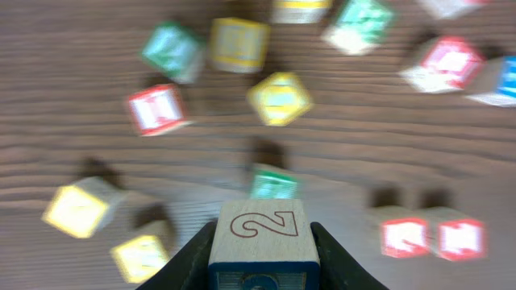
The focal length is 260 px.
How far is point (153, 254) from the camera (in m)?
0.191
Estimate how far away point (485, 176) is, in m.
0.237
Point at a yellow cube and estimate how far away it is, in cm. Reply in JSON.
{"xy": [240, 35], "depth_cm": 18.2}
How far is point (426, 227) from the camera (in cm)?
21.6
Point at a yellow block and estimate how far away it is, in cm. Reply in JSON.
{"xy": [76, 209], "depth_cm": 18.4}
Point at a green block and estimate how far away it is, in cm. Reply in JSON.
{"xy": [275, 185], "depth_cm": 19.3}
